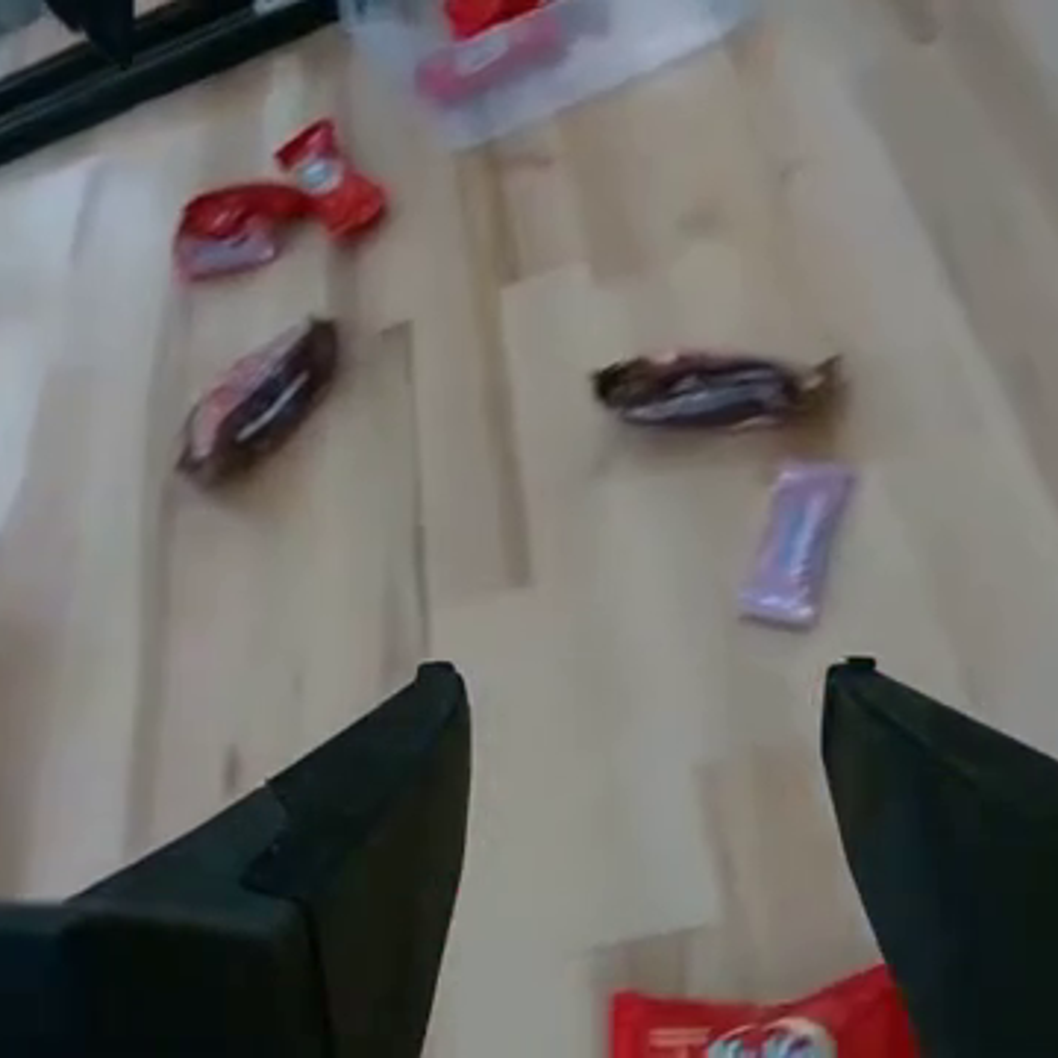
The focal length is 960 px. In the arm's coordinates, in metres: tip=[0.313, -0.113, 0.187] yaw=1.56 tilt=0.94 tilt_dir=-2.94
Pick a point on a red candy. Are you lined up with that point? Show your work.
Red candy: at (351, 201)
Where the gripper would land if it went straight down: (798, 957)
Offset right in the picture ≈ -0.173 m
Offset up in the picture ≈ 0.358 m
Picture right, in the arm's axes = (cos(yaw), sin(yaw)) = (cos(1.56), sin(1.56)) = (0.011, 1.000)
Picture up, in the arm's axes = (-sin(yaw), cos(yaw)) = (-1.000, 0.011)
Move = offset right · picture right + offset up · picture up = -0.173 · (0.011, 1.000) + 0.358 · (-1.000, 0.011) = (-0.360, -0.169) m
Target = tip + move = (0.313, -0.113) + (-0.360, -0.169) = (-0.047, -0.282) m
Length of the move = √((-0.360)² + (-0.169)²) = 0.398 m
Lined up (within 0.02 m)? 0.398 ≥ 0.02, so no
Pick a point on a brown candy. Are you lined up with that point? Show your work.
Brown candy: at (257, 401)
Where the gripper would land if it went straight down: (798, 957)
Offset right in the picture ≈ -0.200 m
Offset up in the picture ≈ 0.231 m
Picture right, in the arm's axes = (cos(yaw), sin(yaw)) = (cos(1.56), sin(1.56)) = (0.011, 1.000)
Picture up, in the arm's axes = (-sin(yaw), cos(yaw)) = (-1.000, 0.011)
Move = offset right · picture right + offset up · picture up = -0.200 · (0.011, 1.000) + 0.231 · (-1.000, 0.011) = (-0.233, -0.197) m
Target = tip + move = (0.313, -0.113) + (-0.233, -0.197) = (0.080, -0.310) m
Length of the move = √((-0.233)² + (-0.197)²) = 0.305 m
Lined up (within 0.02 m)? 0.305 ≥ 0.02, so no
